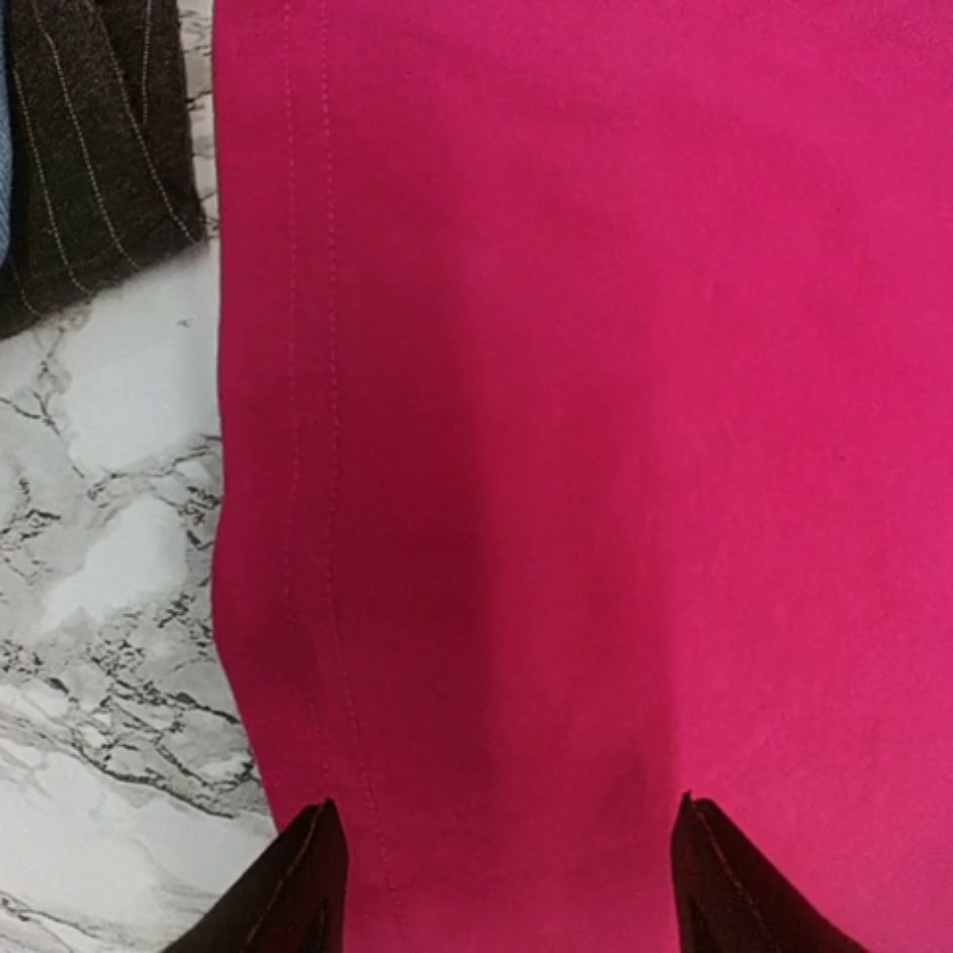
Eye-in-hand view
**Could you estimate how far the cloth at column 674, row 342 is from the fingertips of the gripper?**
8.6 cm

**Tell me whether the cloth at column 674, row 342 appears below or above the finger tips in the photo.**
above

